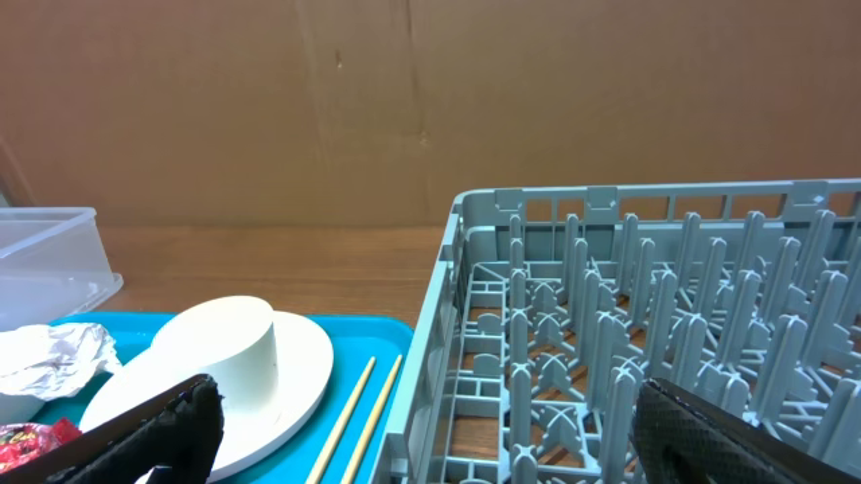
Distance from the jaw tips to the red wrapper along the approach axis? -> about 13.9 cm
With respect to the gripper, is the red wrapper located on the left or on the right? -> left
Could you estimate how far the white tissue is from the camera? -> about 34.8 cm
I need to line up with the white tissue. How far sideways? -> left: 30.0 cm
Do the fingers need to come up or go down in the wrist cam's view to aim at the red wrapper? -> down
